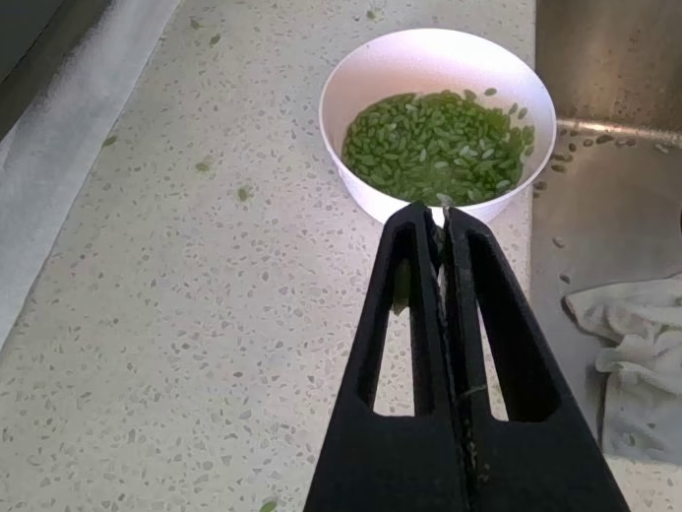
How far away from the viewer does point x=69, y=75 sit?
41.4 cm
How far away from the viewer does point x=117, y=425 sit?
31.7 cm
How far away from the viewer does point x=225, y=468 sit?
30.2 cm
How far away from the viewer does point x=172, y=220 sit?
37.2 cm
